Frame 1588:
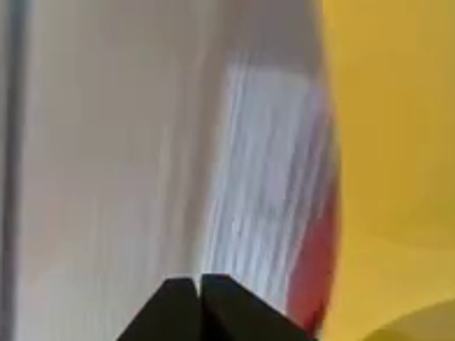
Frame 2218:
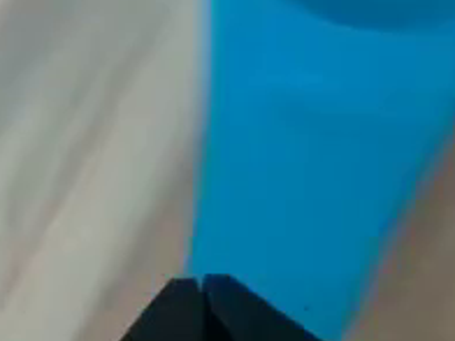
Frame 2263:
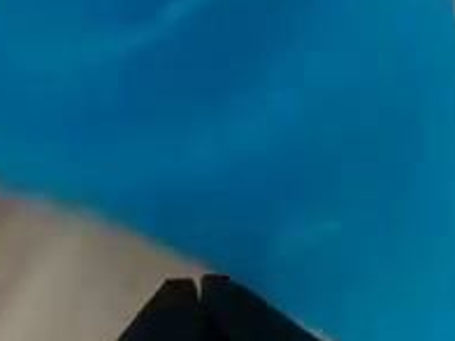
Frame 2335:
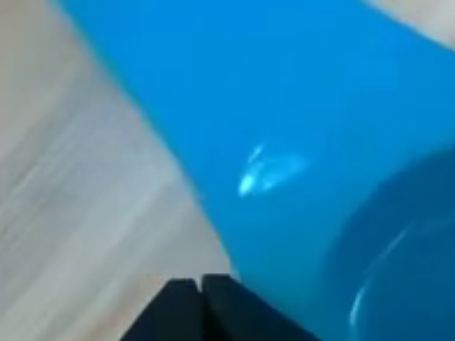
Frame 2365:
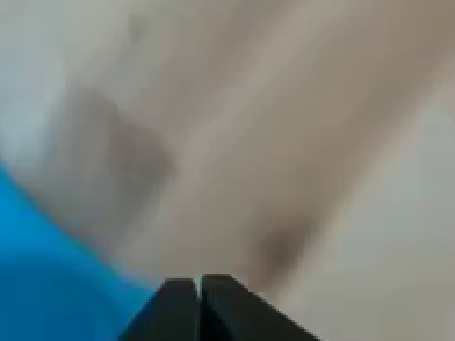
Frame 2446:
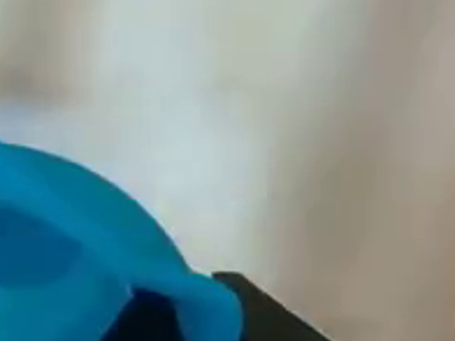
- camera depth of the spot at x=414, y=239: 259mm
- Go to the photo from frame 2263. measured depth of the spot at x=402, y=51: 122mm
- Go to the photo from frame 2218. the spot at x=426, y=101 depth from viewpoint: 123mm
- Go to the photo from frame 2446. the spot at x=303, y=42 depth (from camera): 265mm
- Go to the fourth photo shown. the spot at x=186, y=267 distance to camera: 141mm
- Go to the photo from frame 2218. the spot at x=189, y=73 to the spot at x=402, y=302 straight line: 67mm
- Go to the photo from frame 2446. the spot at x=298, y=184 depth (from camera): 265mm
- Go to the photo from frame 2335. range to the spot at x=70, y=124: 146mm
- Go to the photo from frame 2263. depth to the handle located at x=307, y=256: 129mm
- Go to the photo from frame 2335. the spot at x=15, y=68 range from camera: 148mm
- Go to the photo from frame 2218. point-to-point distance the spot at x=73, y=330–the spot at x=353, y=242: 85mm
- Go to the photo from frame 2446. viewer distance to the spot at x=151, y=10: 273mm
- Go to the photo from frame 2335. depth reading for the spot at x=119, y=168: 144mm
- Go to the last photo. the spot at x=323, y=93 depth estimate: 263mm
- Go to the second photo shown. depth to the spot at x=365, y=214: 127mm
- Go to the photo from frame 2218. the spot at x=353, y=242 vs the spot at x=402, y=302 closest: the spot at x=353, y=242
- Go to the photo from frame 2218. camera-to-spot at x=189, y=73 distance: 169mm
